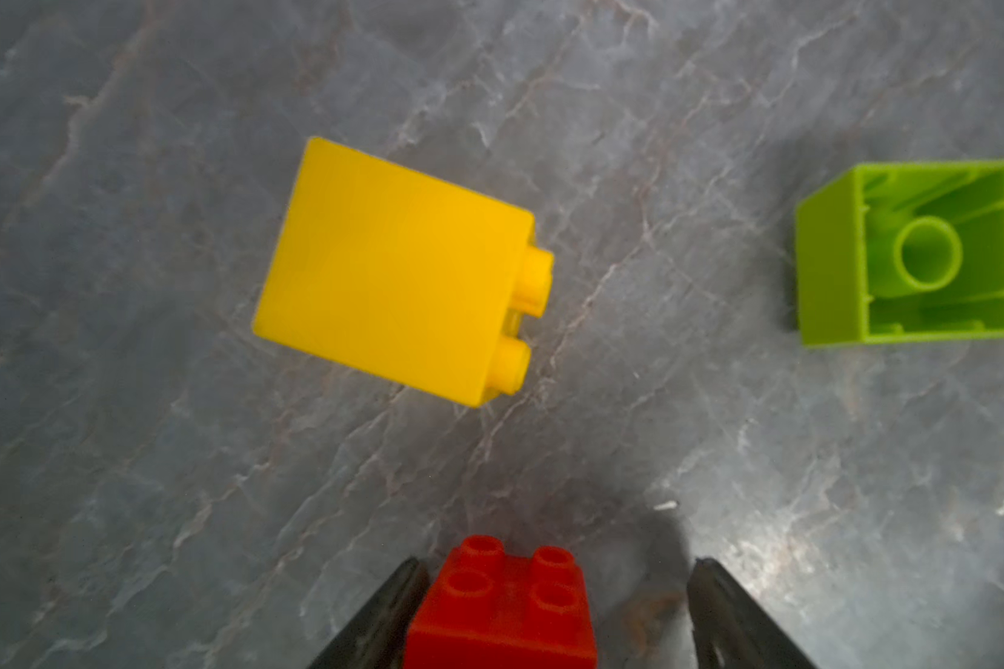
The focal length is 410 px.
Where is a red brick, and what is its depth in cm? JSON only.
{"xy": [497, 634], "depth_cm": 6.7}
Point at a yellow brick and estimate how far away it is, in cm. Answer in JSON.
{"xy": [397, 271], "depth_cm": 6.6}
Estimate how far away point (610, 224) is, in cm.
9.9
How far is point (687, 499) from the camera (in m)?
0.099
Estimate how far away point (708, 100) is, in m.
0.100
